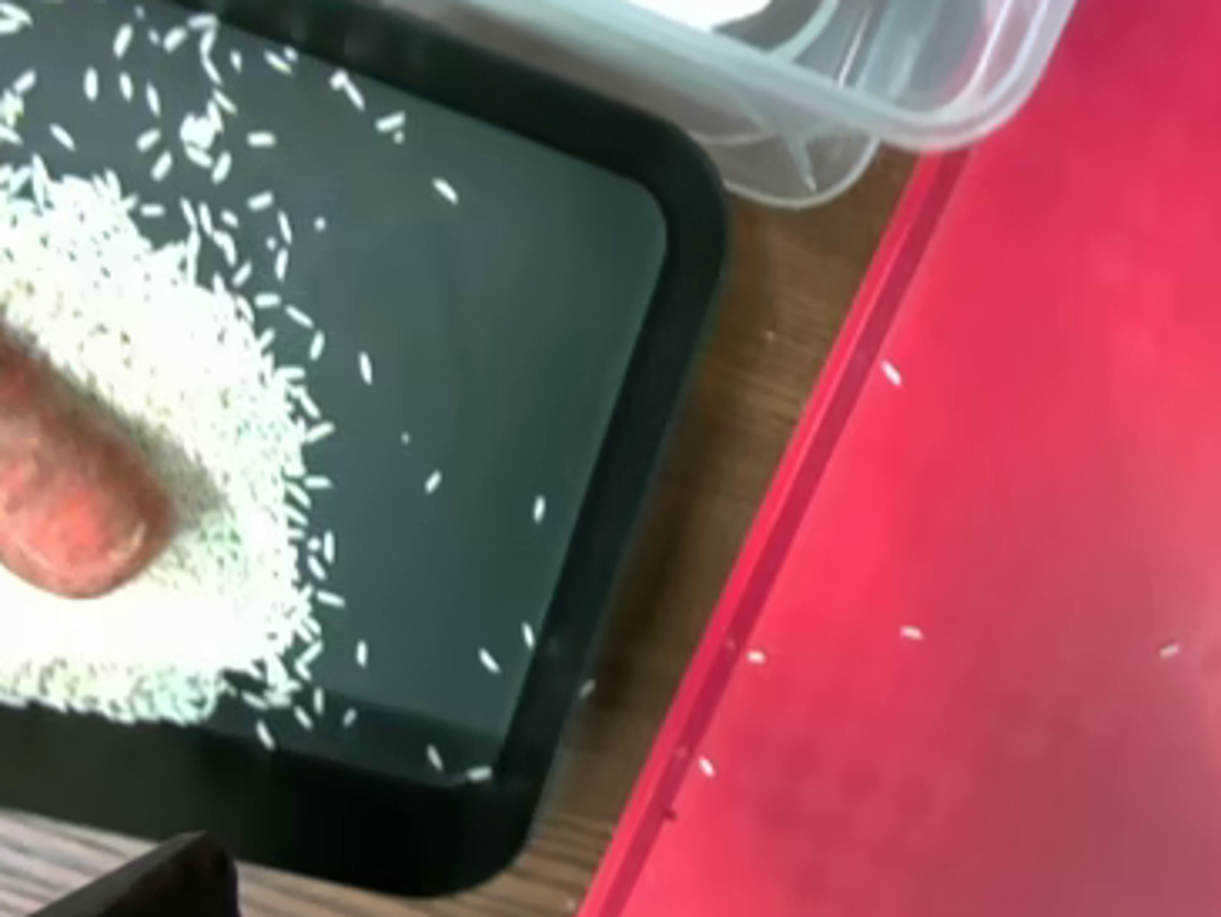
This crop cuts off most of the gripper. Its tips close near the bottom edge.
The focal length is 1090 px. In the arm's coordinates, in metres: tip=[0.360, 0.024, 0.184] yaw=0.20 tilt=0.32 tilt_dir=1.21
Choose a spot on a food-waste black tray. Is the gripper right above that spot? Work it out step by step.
Food-waste black tray: pixel (506, 272)
Where the gripper would land: (647, 514)
Gap right in the picture ~ -0.032 m
Gap up in the picture ~ 0.057 m
Picture right, in the arm's axes = (cos(yaw), sin(yaw)) = (cos(0.20), sin(0.20)) = (0.980, 0.199)
Picture up, in the arm's axes = (-sin(yaw), cos(yaw)) = (-0.199, 0.980)
Move = gap right * picture right + gap up * picture up = -0.032 * (0.980, 0.199) + 0.057 * (-0.199, 0.980) = (-0.043, 0.049) m
Target = tip + move = (0.360, 0.024) + (-0.043, 0.049) = (0.317, 0.073) m
Length of the move = sqrt((-0.043)**2 + 0.049**2) = 0.065 m
Lined up (within 0.02 m)? 0.065 >= 0.02, so no
